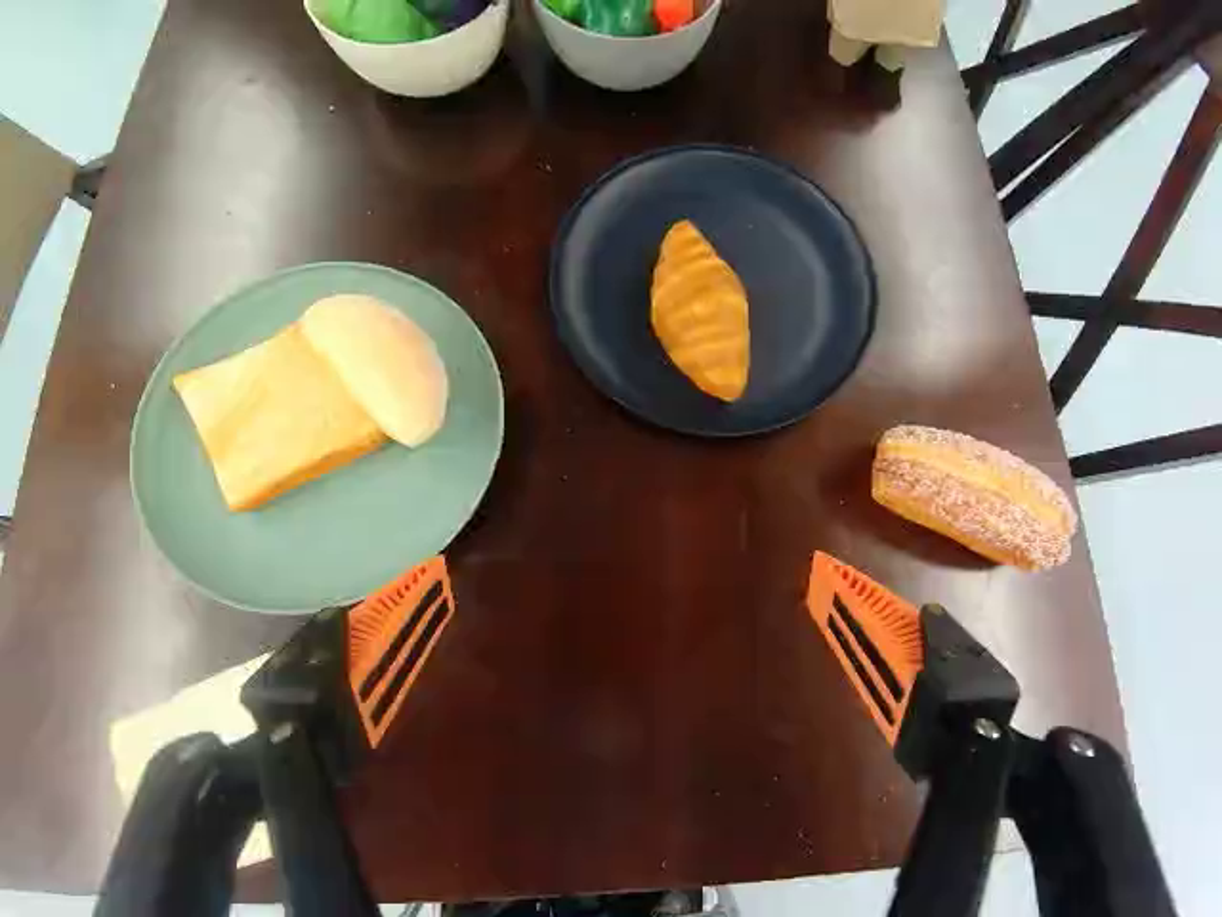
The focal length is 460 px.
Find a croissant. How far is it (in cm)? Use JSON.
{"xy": [703, 312], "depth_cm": 31.9}
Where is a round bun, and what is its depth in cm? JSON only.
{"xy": [382, 363], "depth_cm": 28.9}
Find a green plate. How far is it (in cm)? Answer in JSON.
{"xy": [382, 545], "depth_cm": 31.4}
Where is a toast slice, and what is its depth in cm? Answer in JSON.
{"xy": [285, 415], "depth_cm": 31.4}
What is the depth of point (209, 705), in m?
0.277
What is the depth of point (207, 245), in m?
0.362
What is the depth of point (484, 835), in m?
0.284
